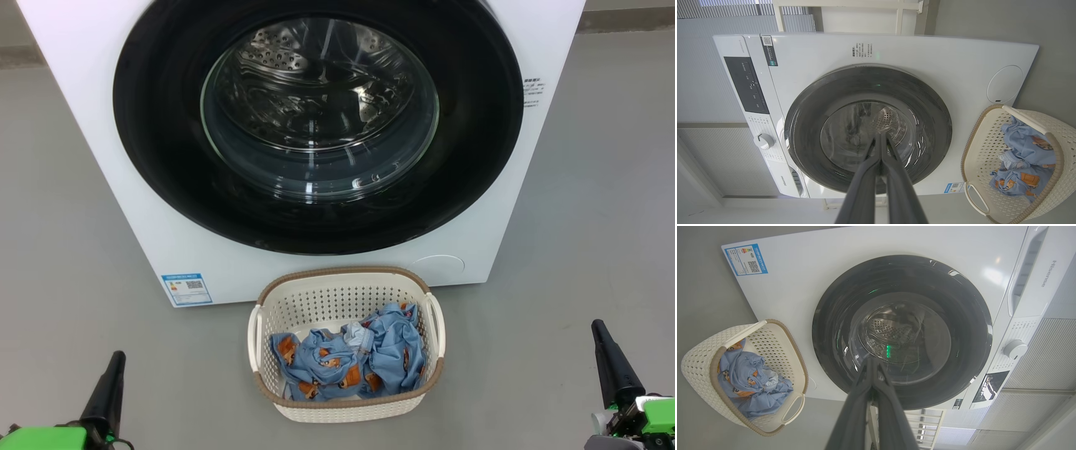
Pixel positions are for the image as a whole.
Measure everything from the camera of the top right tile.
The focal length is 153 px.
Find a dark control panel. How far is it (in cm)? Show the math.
Pixel: (747, 84)
Endpoints: (737, 56), (755, 112)
Size in pixels = sqrt((755 - 737)^2 + (112 - 56)^2) = 59 px
True size: about 14.5 cm
Depth = focal length * true size / size in pixels = 153 * 14.5 / 59 = 37.6 cm
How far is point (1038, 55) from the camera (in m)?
0.370
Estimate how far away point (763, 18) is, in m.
0.962
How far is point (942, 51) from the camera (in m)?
0.350
